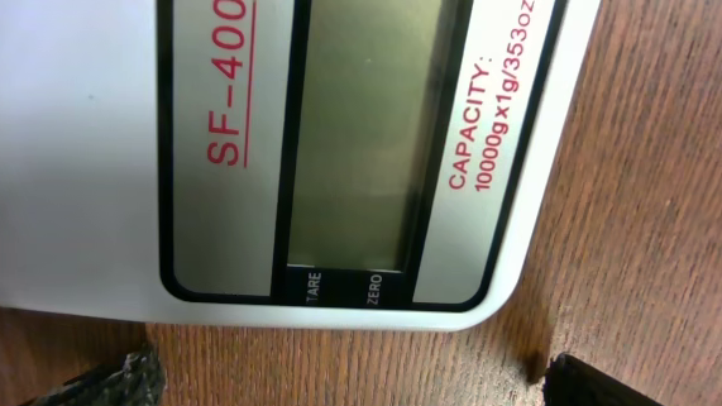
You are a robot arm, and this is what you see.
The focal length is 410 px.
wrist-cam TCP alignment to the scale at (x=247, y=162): 16 mm left, 54 mm up.
